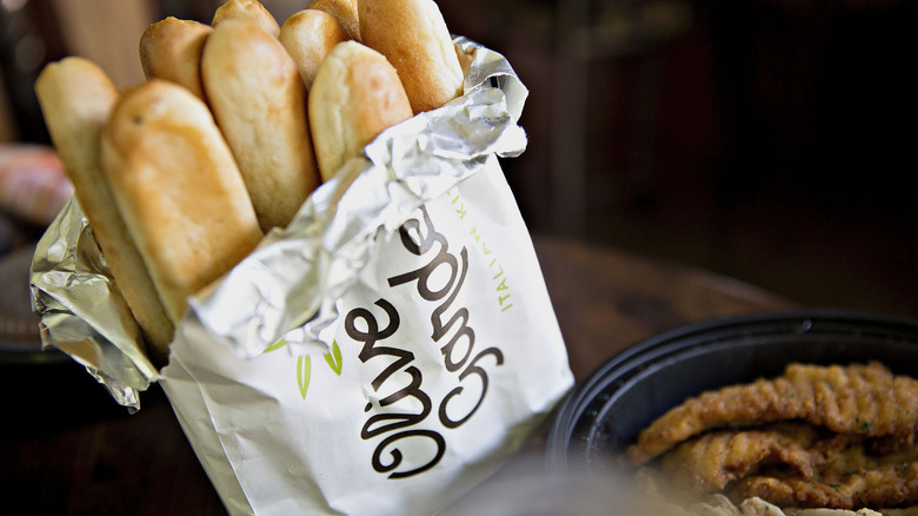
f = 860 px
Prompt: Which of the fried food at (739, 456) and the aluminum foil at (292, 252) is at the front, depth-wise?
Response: The aluminum foil

